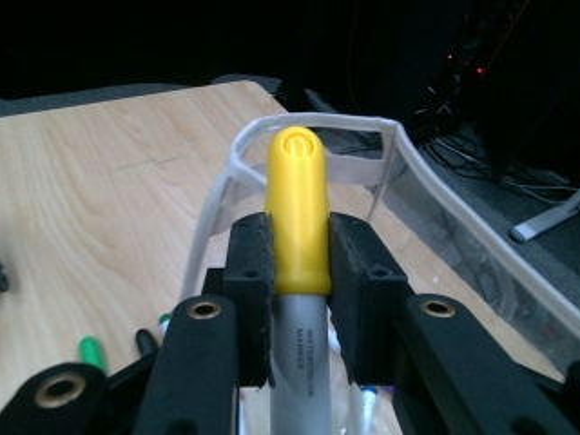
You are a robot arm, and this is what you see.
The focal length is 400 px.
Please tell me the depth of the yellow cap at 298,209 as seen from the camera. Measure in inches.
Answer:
4.5 inches
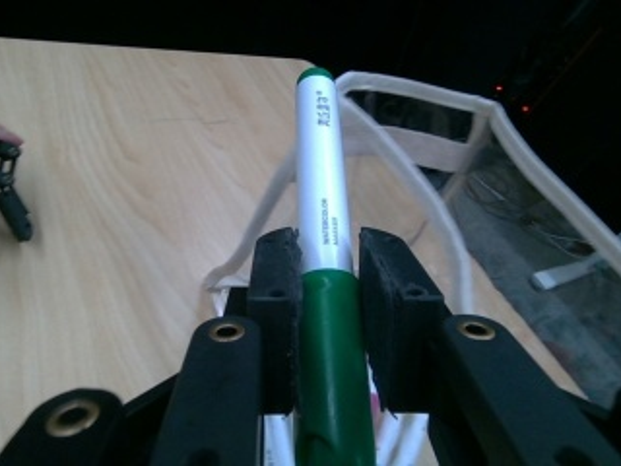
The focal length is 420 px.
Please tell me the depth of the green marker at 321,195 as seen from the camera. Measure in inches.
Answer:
4.8 inches
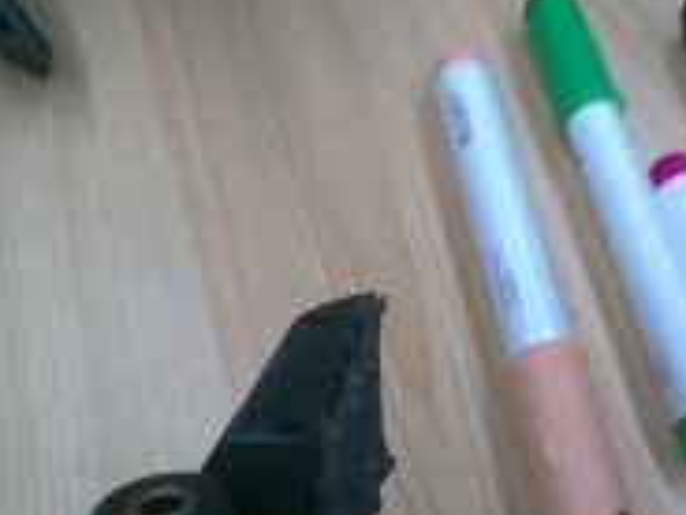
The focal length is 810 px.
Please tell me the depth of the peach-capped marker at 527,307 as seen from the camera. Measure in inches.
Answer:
6.5 inches
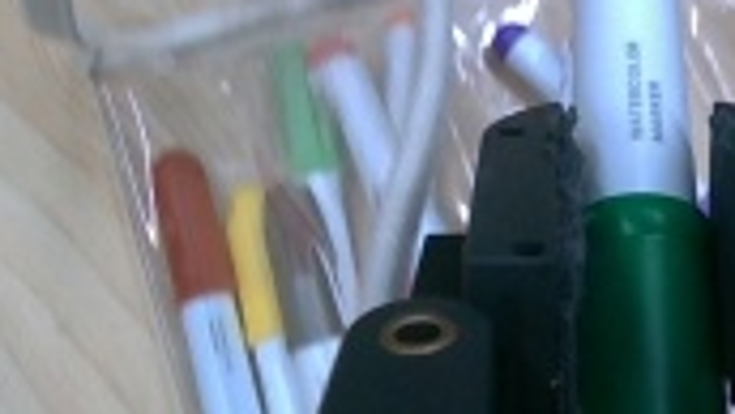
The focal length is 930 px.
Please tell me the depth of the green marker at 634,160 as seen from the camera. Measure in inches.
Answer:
4.1 inches
